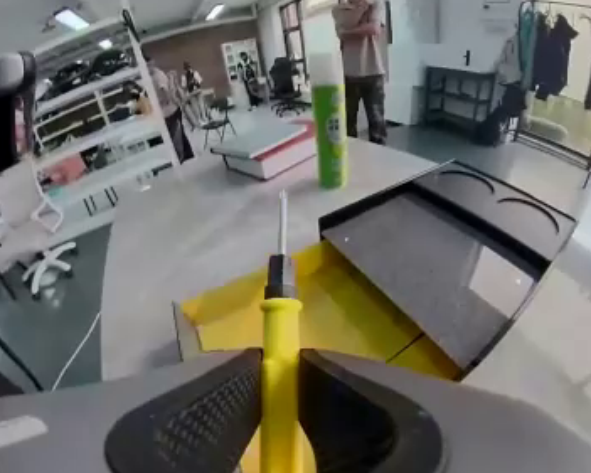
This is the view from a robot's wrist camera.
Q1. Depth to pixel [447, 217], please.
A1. 27.2 cm.

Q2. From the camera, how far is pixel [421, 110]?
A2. 281.6 cm.

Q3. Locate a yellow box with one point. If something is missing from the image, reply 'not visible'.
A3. [344, 302]

